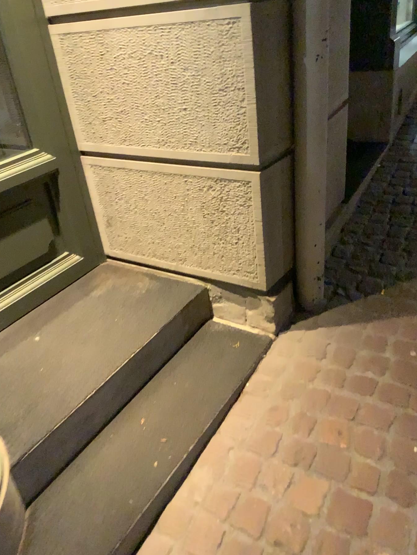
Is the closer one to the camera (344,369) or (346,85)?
(344,369)

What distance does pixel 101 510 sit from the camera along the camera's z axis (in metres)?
1.31

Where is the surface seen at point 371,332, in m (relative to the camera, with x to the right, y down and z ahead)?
(0.61, 0.21, 1.81)

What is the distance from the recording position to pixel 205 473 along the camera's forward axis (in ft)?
4.72

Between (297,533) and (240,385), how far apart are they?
0.53 meters

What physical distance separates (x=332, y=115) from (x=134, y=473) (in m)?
1.30

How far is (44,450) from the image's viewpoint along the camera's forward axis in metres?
1.37

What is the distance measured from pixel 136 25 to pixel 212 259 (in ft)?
2.75

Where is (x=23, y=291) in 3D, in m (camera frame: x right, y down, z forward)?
(-0.71, 0.05, 1.87)

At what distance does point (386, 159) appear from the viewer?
3.04 meters

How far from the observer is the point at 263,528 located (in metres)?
1.29

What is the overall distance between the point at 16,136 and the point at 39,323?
108 centimetres

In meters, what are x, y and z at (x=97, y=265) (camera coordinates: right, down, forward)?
(-0.49, -0.05, 2.16)

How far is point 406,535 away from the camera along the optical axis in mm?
1223

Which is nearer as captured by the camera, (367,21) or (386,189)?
(386,189)

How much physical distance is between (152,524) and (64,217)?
1.20 m

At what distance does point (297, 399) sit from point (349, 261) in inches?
31.9

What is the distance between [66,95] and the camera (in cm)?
184

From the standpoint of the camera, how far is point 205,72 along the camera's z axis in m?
1.49

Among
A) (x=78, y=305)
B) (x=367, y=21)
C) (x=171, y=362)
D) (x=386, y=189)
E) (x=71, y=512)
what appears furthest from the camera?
(x=367, y=21)

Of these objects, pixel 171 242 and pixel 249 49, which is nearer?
pixel 249 49

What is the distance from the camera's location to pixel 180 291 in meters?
1.95

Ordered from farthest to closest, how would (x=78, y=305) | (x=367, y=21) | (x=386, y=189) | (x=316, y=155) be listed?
(x=367, y=21)
(x=386, y=189)
(x=78, y=305)
(x=316, y=155)
